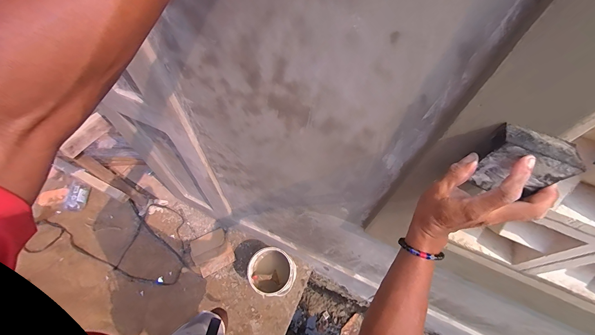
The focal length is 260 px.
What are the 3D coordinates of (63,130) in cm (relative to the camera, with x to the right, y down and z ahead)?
(-17.7, -2.8, 19.7)

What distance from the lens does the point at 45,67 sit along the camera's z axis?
168 millimetres

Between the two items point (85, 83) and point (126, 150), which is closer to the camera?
point (85, 83)

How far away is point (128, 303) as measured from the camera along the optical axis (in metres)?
1.056

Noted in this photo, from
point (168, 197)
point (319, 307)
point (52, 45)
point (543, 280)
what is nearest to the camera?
point (52, 45)

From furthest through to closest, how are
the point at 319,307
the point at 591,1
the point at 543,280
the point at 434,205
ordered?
the point at 319,307
the point at 543,280
the point at 434,205
the point at 591,1

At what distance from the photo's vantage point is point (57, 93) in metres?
0.181

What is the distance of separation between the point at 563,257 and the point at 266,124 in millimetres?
561

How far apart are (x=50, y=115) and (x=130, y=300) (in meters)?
1.167

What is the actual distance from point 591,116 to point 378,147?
229 mm

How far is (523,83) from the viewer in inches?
9.77

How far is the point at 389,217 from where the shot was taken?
553 millimetres

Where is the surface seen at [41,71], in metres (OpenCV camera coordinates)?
(-0.165, -0.062, 0.167)

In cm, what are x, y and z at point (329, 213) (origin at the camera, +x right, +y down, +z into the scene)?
(8.8, 12.3, 70.2)

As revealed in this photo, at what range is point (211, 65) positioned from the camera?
1.424 ft

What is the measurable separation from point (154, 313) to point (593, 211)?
4.385 ft

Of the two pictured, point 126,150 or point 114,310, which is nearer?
point 114,310

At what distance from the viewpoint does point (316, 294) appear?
1501 mm

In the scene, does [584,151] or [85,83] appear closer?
[85,83]

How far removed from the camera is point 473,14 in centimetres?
23.3

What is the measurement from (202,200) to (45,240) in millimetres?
698

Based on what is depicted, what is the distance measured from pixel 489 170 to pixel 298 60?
27.2cm

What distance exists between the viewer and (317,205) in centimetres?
69.5
